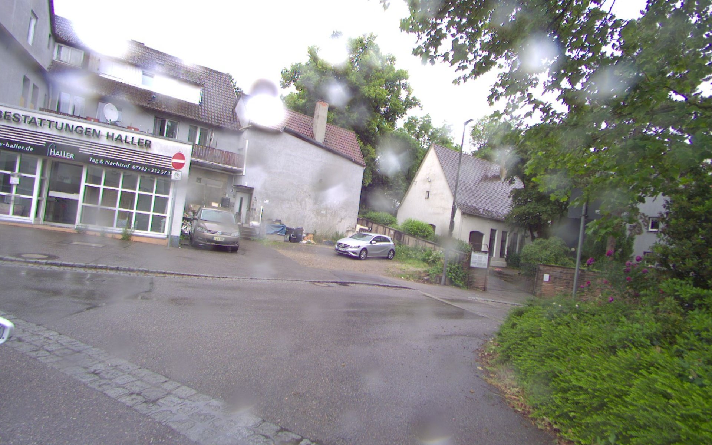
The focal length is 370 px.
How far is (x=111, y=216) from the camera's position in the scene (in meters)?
13.3

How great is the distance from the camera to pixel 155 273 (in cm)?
842

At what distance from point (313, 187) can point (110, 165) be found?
15495mm

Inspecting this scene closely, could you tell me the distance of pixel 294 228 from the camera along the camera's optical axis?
26.3m

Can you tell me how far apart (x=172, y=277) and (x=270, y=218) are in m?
17.2

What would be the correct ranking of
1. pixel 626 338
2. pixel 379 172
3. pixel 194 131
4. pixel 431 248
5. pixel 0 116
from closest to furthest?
pixel 626 338, pixel 0 116, pixel 431 248, pixel 194 131, pixel 379 172

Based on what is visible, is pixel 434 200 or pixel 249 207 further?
pixel 434 200

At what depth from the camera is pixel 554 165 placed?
7.20 m

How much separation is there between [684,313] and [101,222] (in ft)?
51.9

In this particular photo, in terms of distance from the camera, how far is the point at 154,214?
43.2 feet

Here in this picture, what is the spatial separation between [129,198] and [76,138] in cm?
247

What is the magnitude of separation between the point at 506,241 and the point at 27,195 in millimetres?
32284

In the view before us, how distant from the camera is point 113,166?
40.6ft

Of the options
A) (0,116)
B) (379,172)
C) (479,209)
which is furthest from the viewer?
(379,172)

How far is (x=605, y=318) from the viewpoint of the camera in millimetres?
4480

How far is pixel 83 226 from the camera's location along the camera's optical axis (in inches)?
487

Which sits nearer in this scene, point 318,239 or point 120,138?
point 120,138

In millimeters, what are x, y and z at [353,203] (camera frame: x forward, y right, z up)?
(28549, -347, 2179)

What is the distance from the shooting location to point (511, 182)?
3064cm

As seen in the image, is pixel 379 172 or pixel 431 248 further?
pixel 379 172

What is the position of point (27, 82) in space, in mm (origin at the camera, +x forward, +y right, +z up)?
(17175, -15482, 6793)

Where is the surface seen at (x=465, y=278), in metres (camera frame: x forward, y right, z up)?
(19.15, 5.64, -2.32)

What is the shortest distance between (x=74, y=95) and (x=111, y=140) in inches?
438
